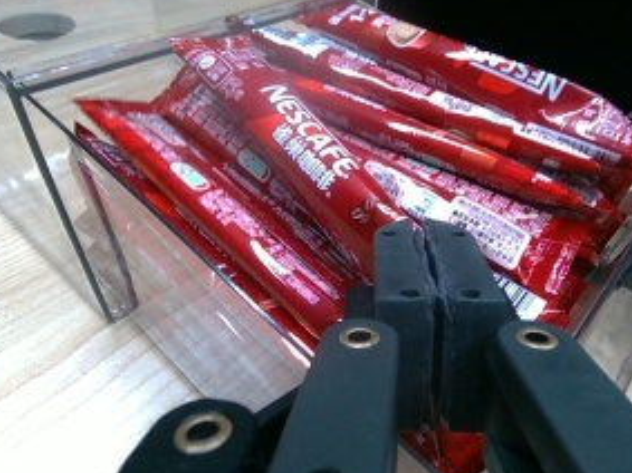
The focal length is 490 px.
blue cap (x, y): no blue cap visible
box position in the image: (41, 146)
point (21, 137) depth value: 5.8 inches
